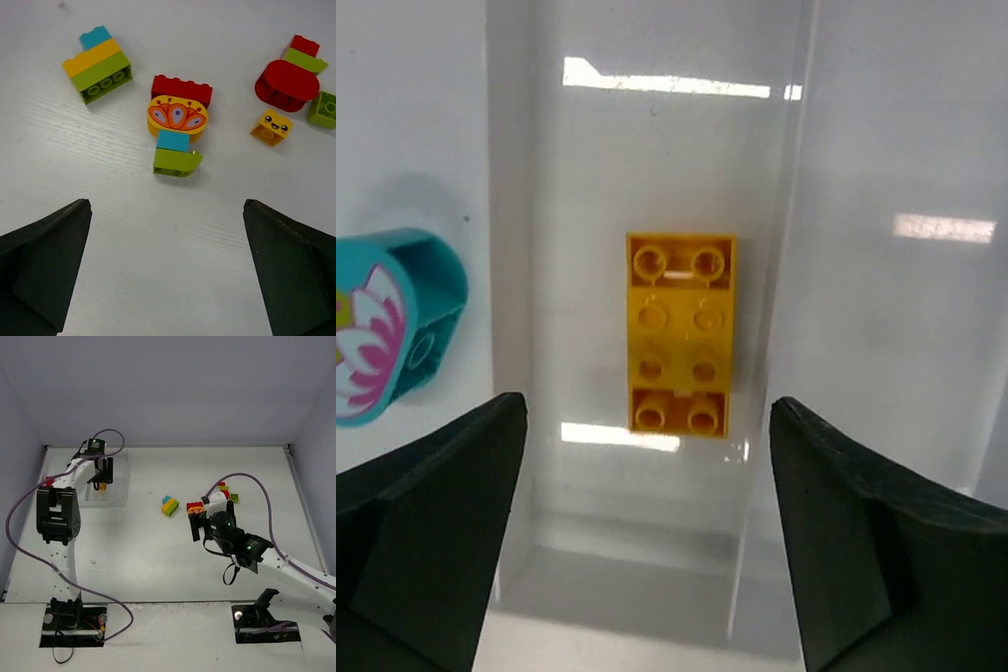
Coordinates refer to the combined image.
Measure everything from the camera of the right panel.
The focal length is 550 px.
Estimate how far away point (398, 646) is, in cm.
8.2
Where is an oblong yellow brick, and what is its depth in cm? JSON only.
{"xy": [682, 337], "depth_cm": 16.0}
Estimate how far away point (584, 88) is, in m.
0.163
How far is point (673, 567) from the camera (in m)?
0.212
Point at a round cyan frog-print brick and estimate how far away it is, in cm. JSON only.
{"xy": [363, 327], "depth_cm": 16.1}
